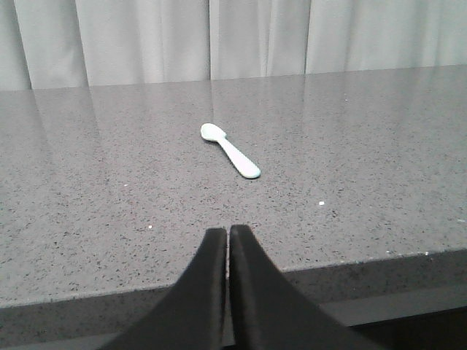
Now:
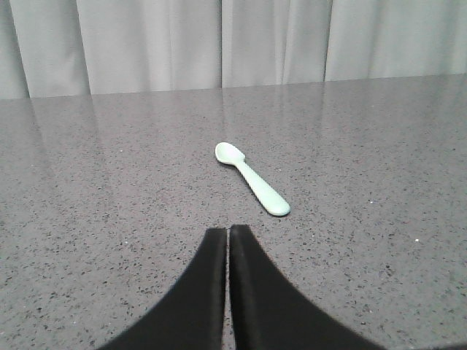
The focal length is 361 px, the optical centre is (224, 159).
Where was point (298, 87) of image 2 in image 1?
[280, 79]
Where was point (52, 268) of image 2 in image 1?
[63, 216]
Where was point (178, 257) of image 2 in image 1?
[166, 208]
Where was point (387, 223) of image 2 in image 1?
[339, 182]
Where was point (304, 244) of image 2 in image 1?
[269, 197]
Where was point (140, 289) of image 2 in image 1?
[136, 229]
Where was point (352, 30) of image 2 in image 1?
[329, 27]
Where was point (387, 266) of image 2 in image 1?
[333, 211]
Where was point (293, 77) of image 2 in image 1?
[276, 70]
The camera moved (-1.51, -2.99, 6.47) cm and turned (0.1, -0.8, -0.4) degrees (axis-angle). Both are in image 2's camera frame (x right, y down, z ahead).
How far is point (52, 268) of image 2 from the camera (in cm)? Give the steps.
Match in image 1: (63, 216)
Lens distortion: small
Corrected for the turn = (63, 216) rotated by (-0.1, 0.8, 0.4) degrees = (69, 215)
Disparity in y = 215 - 268 = -53 px
Pixels from centre = 215 - 159 = 56 px
Depth = (focal length * move down - pixels from centre * move ahead) / disparity = (361 * (-2.99) - 56 * 6.47) / (-53) = (-1079.39 - 362.32) / (-53) = -1441.71 / (-53) = 27.2 cm
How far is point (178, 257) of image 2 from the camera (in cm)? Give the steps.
Match in image 1: (166, 208)
Lens distortion: small
Corrected for the turn = (166, 208) rotated by (-0.1, 0.8, 0.4) degrees = (171, 208)
Disparity in y = 208 - 257 = -49 px
Pixels from centre = 208 - 159 = 49 px
Depth = (focal length * move down - pixels from centre * move ahead) / disparity = (361 * (-2.99) - 49 * 6.47) / (-49) = (-1079.39 - 317.03) / (-49) = -1396.42 / (-49) = 28.5 cm
